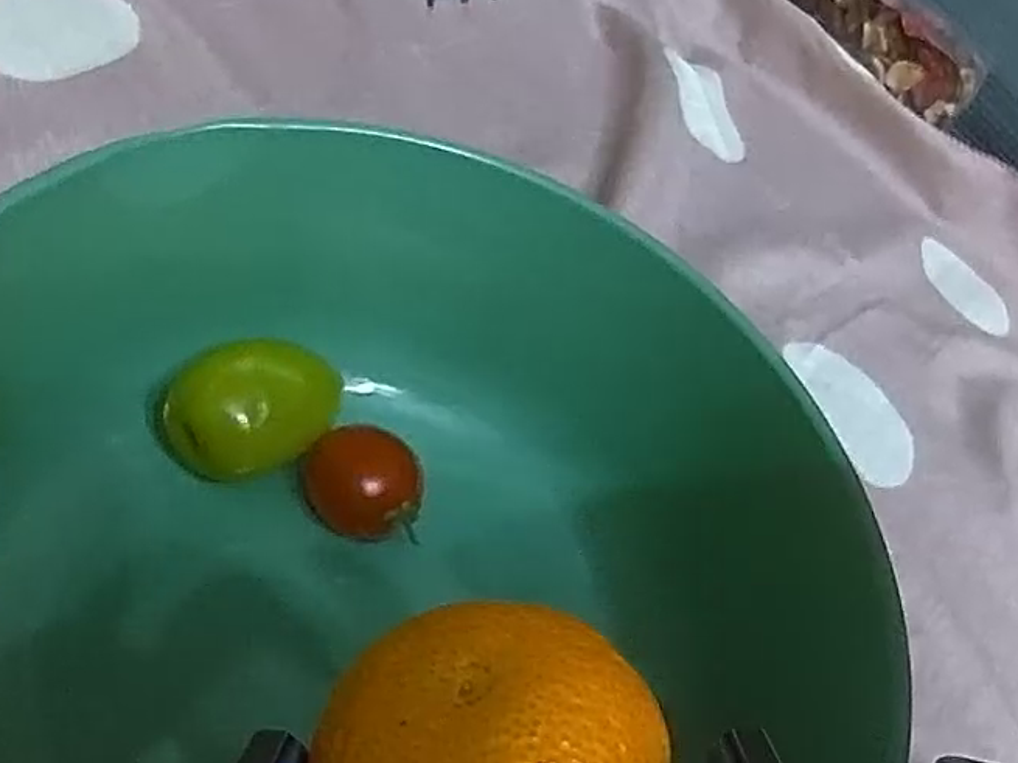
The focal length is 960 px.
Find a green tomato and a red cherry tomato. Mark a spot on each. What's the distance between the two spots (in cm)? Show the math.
Green tomato: at (246, 406), depth: about 21.7 cm
Red cherry tomato: at (358, 476), depth: about 22.5 cm
Offset in the image plane: about 3.0 cm
Depth offset = 22.5 - 21.7 = 0.8 cm
Total distance = sqrt(offset in the image plane^2 + depth offset^2) = sqrt(3.0^2 + 0.8^2) = 3.1 cm
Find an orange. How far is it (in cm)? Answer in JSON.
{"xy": [488, 749], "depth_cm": 10.4}
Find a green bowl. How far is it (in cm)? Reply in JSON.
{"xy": [39, 637], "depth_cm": 19.0}
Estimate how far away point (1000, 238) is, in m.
0.521
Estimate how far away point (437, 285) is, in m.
0.236
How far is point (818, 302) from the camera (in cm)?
40.7
